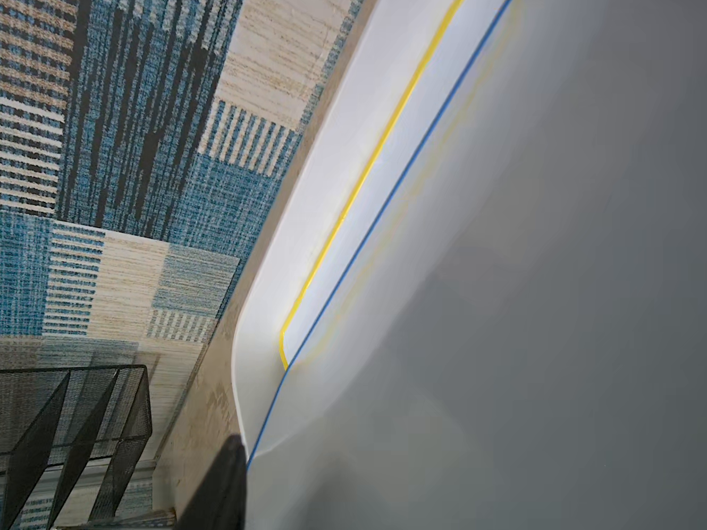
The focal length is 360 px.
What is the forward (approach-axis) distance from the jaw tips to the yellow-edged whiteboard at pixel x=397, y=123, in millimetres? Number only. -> 211
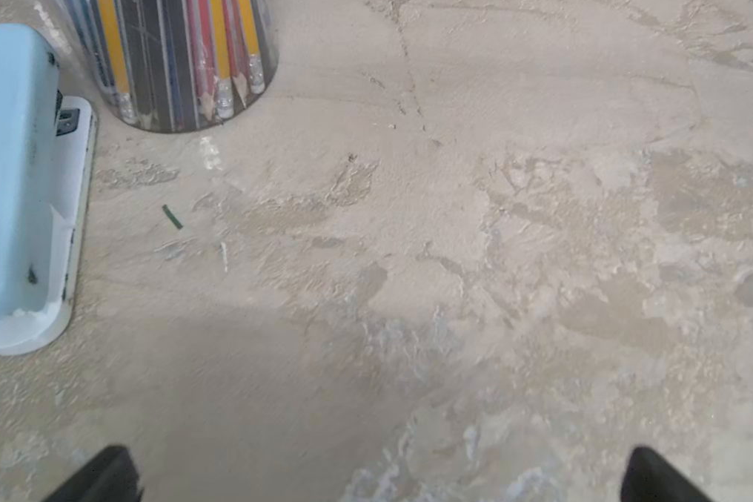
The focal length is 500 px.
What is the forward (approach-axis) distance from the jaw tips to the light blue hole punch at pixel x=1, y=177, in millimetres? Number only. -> 85
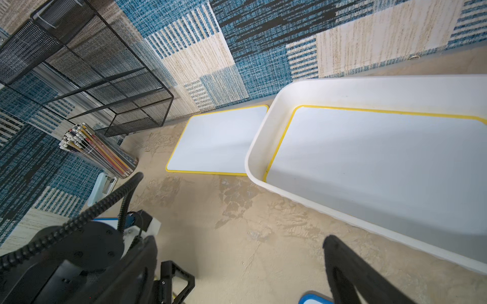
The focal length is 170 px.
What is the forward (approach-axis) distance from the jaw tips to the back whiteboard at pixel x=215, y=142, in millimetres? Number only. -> 395
